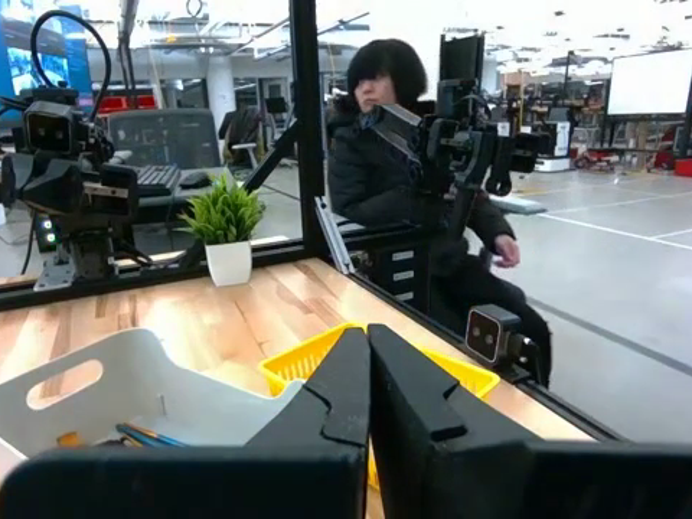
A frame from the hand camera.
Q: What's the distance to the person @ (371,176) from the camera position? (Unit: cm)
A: ~100.9 cm
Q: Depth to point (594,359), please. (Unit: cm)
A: ~205.6 cm
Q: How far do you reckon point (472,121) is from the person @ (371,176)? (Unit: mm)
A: ~286 mm
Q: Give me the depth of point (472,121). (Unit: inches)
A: ~30.4 in
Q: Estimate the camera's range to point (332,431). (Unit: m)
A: ~0.060 m
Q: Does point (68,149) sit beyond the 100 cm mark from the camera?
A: Nope
